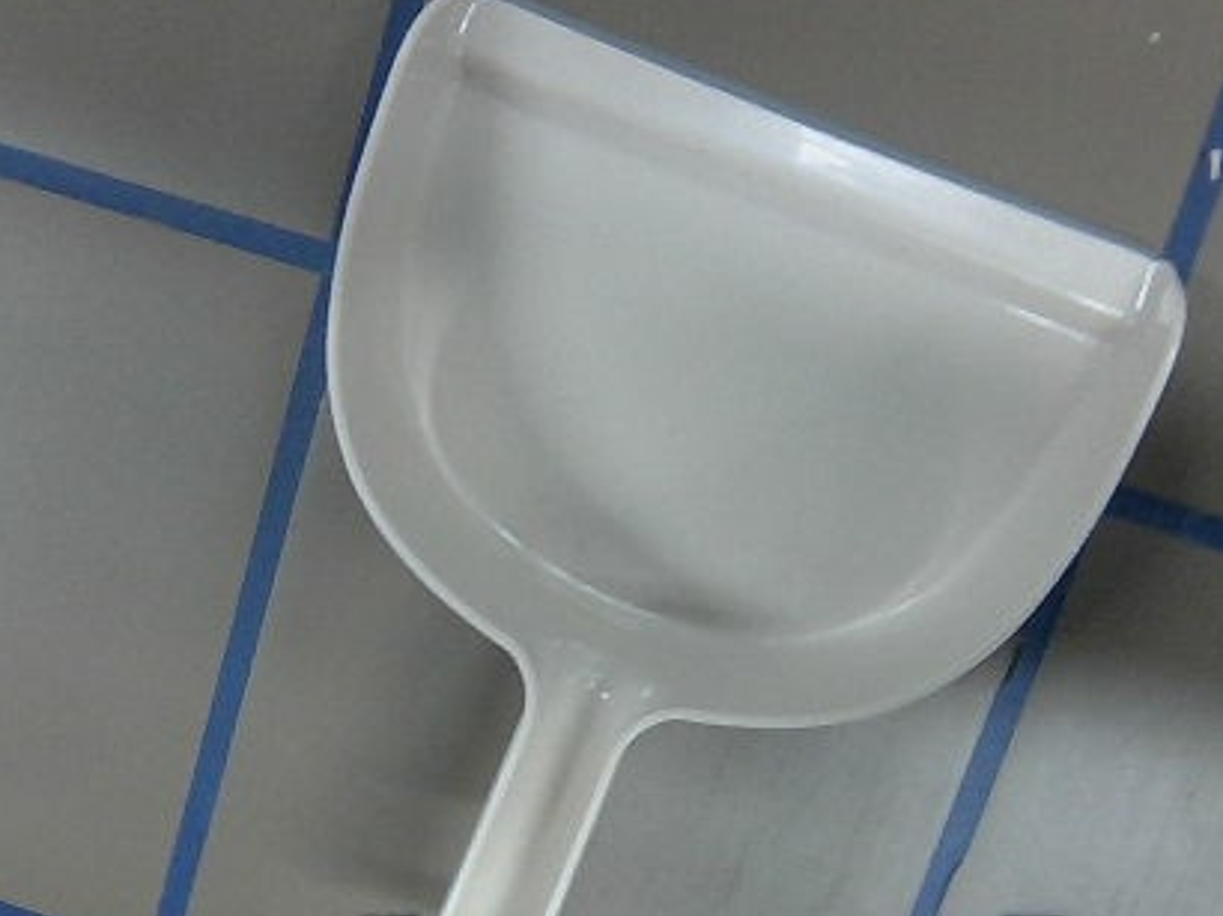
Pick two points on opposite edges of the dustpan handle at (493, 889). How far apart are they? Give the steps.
True span ≈ 2.8 cm
Opposite edges: (458, 877), (557, 912)
Span in the image = √((557 - 458)² + (912 - 877)²) = 105 px
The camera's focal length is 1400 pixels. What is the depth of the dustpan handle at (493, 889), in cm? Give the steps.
Distance = focal length × true span / span in the image = 1400 × 2.8 / 105 = 37.3 cm
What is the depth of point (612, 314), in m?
0.416
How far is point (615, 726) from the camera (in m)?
0.378
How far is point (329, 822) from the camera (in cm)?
46.1
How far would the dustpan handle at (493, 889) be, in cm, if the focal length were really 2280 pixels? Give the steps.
Distance = focal length × true span / span in the image = 2280 × 2.8 / 105 = 60.8 cm
